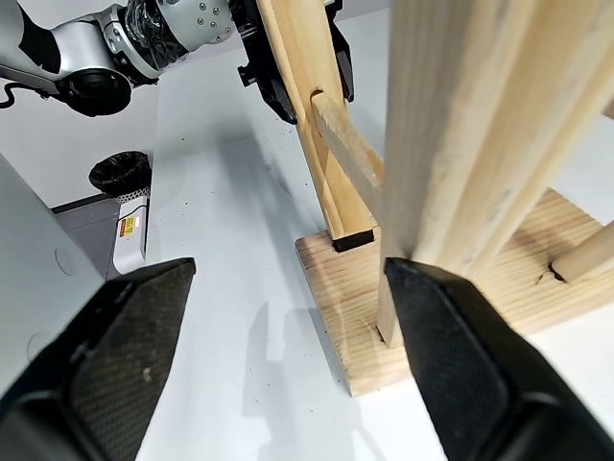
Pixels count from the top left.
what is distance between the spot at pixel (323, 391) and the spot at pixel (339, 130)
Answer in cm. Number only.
17.7
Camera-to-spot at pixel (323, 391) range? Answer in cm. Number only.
21.2
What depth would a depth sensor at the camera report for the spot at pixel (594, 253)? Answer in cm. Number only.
18.5
